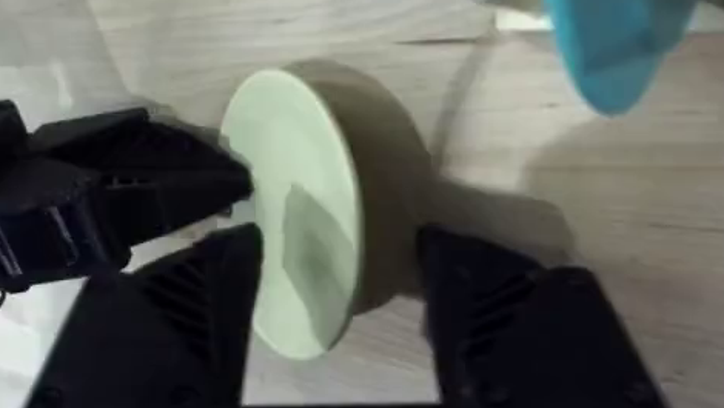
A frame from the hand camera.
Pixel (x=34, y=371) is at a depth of 0.411 m.
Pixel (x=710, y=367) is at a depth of 0.188 m.
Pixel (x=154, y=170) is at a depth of 0.227 m.
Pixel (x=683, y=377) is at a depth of 0.193 m.
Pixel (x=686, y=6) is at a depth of 0.121 m.
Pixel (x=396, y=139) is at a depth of 0.220 m.
